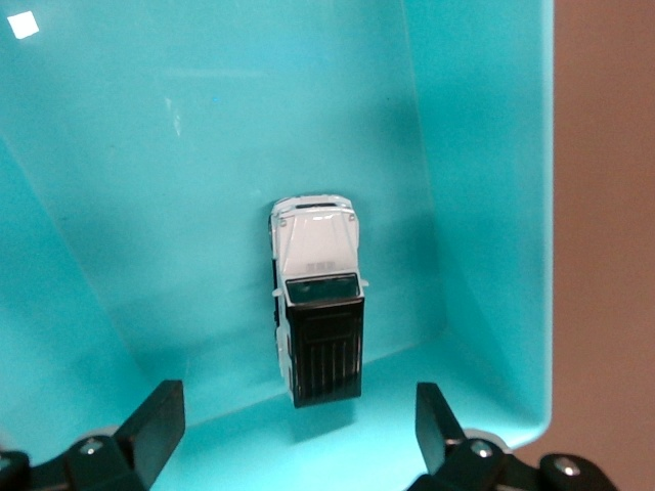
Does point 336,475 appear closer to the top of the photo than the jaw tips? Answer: no
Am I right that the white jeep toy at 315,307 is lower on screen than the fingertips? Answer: no
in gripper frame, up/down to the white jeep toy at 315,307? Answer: 2.1 cm up
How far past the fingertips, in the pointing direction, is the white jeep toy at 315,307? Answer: 5.4 cm
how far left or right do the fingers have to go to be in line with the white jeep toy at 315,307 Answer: 0.4 cm to the right
